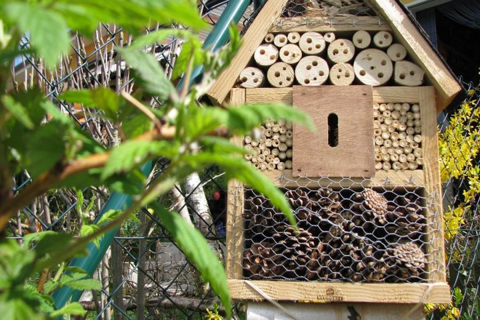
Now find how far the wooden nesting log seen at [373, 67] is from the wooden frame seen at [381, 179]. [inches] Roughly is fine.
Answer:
About 6 in apart.
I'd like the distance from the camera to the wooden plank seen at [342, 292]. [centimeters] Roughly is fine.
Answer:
100 cm or so.
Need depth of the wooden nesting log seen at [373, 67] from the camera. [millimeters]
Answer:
That's 1090 mm.
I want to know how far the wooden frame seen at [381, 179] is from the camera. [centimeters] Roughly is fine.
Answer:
105 cm, roughly.
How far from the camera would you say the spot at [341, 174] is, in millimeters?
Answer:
Estimated at 1046 mm.
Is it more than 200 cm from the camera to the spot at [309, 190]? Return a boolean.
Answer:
False
